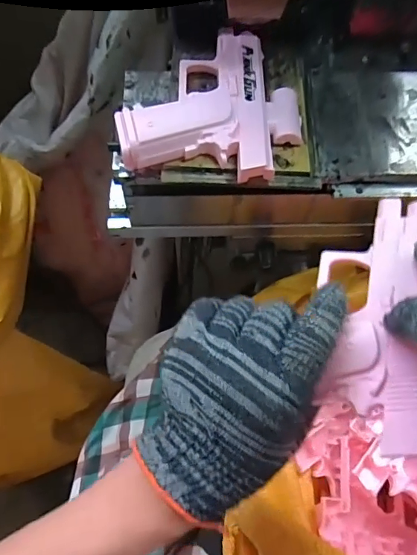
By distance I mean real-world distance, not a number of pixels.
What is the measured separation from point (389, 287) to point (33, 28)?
1.322 metres

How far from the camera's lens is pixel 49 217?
2.577 feet

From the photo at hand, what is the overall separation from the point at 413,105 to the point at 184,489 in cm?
33.0

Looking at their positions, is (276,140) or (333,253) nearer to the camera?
(333,253)

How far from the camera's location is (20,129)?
767mm

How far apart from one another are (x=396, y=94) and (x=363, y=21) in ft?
0.206

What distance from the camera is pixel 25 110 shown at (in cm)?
77.0

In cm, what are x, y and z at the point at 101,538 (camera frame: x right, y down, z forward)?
(-5.5, 13.5, 22.9)

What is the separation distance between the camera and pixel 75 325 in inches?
48.47

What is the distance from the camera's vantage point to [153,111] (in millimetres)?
303

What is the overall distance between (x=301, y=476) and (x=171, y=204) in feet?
1.180

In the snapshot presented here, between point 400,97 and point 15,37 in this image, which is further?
point 15,37

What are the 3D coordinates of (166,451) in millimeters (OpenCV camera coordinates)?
(-23, 94, 238)

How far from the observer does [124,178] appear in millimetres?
322

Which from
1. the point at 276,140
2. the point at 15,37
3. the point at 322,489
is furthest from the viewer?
the point at 15,37

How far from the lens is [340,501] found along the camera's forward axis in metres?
0.384

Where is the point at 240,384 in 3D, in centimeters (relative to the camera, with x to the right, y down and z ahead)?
(1.5, 5.2, 21.5)

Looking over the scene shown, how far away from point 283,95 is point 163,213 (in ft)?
0.974

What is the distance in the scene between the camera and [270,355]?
0.221 metres

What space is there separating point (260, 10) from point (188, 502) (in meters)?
0.279

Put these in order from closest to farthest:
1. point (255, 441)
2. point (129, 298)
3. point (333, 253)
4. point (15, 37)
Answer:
point (255, 441)
point (333, 253)
point (129, 298)
point (15, 37)

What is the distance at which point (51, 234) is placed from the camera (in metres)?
0.818

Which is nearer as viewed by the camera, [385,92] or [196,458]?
[196,458]
